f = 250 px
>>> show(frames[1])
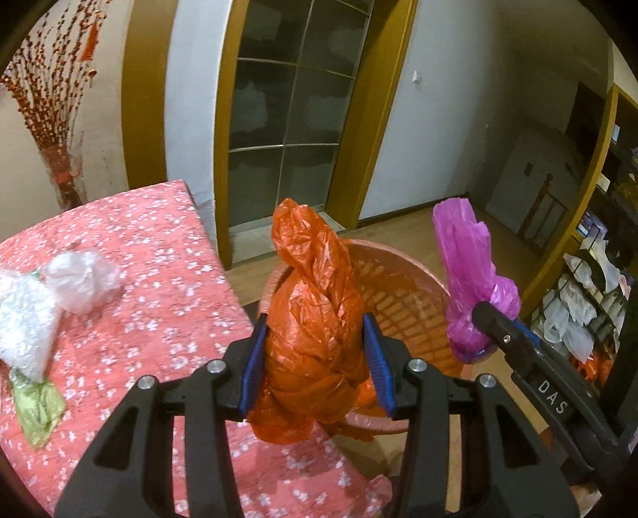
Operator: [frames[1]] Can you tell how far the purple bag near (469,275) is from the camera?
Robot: Close to 134 mm.
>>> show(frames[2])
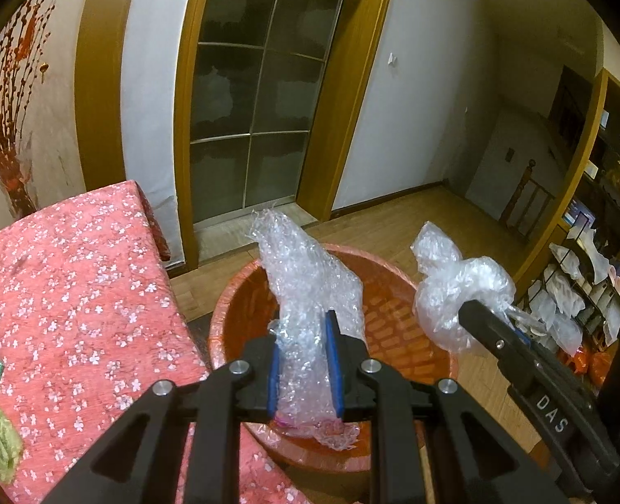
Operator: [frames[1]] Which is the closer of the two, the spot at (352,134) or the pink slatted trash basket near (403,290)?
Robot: The pink slatted trash basket near (403,290) is closer.
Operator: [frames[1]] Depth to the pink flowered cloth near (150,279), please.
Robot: Maybe 231 mm.
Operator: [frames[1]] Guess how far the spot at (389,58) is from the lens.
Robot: It's roughly 1011 mm from the lens.
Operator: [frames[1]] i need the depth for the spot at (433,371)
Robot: 71 mm.
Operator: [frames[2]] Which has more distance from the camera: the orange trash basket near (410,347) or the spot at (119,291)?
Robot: It's the orange trash basket near (410,347).
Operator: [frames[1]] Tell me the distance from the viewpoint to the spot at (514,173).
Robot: 3063 mm from the camera.
